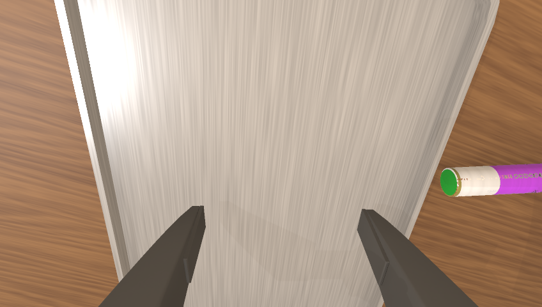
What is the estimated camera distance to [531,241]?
0.172 metres

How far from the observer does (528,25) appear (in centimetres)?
11.7

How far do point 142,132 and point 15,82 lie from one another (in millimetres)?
55

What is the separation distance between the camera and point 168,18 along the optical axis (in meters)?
0.109

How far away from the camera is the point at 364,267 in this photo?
0.174 meters

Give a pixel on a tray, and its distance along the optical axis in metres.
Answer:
(269, 130), 0.131 metres

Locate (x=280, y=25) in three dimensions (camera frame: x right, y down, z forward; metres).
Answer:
(0.004, -0.050, 0.111)

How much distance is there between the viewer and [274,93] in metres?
0.123

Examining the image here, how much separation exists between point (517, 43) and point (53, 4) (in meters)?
0.186

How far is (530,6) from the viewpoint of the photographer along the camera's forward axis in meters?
0.114

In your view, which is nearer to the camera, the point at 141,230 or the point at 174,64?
the point at 174,64

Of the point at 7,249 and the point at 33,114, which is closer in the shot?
the point at 33,114

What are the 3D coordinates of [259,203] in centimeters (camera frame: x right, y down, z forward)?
(-0.6, 2.6, 15.0)

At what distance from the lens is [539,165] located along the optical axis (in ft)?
0.456

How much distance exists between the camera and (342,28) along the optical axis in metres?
0.112

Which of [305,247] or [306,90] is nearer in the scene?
[306,90]

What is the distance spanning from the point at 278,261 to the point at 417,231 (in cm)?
8.2

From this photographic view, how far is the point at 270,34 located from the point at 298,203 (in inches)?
3.27

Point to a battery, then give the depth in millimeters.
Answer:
(491, 180), 135 millimeters
